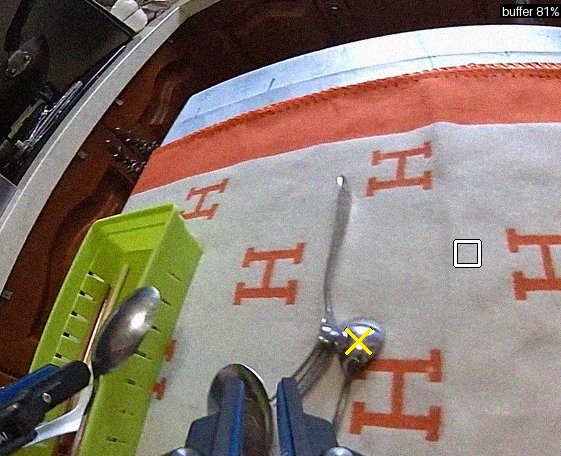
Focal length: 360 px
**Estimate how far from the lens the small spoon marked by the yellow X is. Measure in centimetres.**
17.2 cm

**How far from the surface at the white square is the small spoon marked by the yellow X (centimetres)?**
7.9 cm

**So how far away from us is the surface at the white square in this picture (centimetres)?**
17.8 cm

